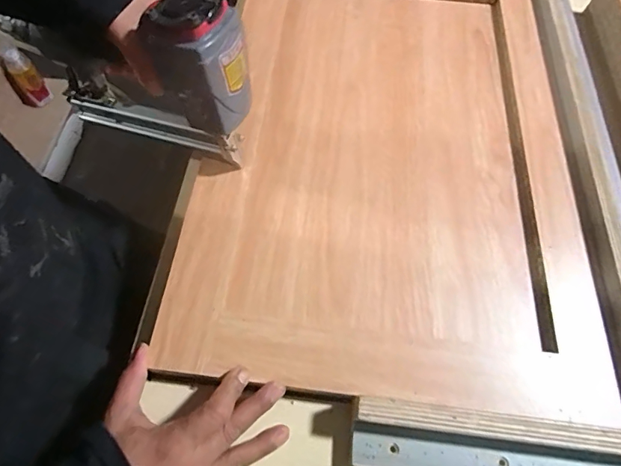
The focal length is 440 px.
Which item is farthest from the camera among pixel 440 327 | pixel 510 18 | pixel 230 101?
pixel 510 18

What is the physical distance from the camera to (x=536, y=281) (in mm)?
426

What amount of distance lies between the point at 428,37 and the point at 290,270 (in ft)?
1.244

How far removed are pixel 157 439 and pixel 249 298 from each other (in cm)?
13.4

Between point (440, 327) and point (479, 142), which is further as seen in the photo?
point (479, 142)

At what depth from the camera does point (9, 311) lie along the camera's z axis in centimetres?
26.1

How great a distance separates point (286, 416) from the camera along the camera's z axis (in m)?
0.377

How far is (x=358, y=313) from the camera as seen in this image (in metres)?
0.406

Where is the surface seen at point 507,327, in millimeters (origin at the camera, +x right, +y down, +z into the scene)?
(175, 84, 402)

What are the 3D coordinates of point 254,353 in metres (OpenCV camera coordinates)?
(-0.047, 0.100, 0.375)

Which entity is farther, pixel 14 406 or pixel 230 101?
pixel 230 101

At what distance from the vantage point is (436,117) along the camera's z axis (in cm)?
51.9

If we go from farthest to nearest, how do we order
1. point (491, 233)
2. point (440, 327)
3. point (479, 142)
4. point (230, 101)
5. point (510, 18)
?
1. point (510, 18)
2. point (479, 142)
3. point (491, 233)
4. point (440, 327)
5. point (230, 101)

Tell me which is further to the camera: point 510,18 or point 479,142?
point 510,18

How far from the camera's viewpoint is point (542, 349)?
1.281 feet

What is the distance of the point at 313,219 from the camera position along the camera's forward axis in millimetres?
451

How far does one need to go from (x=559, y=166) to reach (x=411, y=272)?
20.5cm

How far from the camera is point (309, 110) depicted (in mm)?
515

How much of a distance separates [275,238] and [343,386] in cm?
15.2

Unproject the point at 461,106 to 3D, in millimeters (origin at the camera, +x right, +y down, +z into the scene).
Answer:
(181, -152, 527)

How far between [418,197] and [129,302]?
33.0 cm

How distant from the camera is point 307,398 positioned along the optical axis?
0.384 metres

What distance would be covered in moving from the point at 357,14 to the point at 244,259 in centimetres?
39.0
